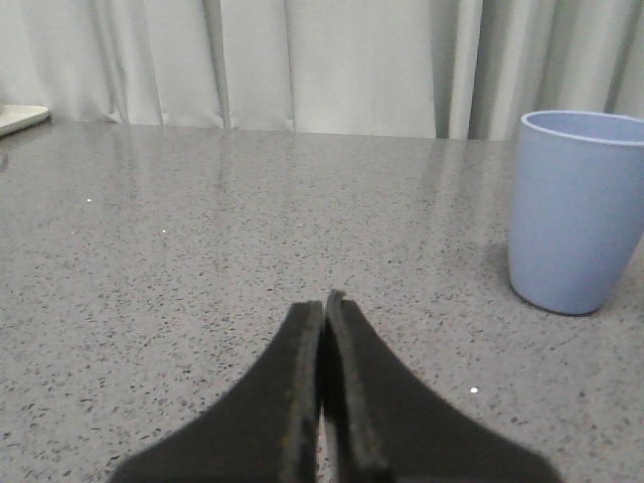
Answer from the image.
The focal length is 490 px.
The additional distance from the camera to the spot at (x=271, y=34), beyond the spot at (x=268, y=270), is 11.7 in.
The additional distance from the camera to the spot at (x=46, y=291), beyond the spot at (x=225, y=379), is 2.5 in.
The additional distance from the camera to the spot at (x=23, y=134), beyond the spot at (x=229, y=269), is 11.6 in.
From the viewpoint of this photo, the spot at (x=388, y=207) is 17.1 in away.
